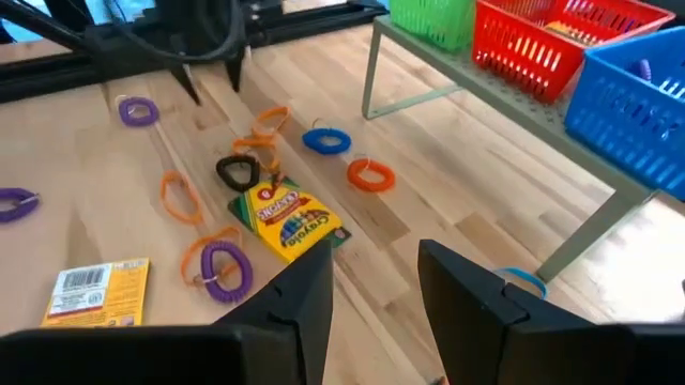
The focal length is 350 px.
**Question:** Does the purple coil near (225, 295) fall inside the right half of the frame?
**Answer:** no

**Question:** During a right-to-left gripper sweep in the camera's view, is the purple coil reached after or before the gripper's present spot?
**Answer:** after

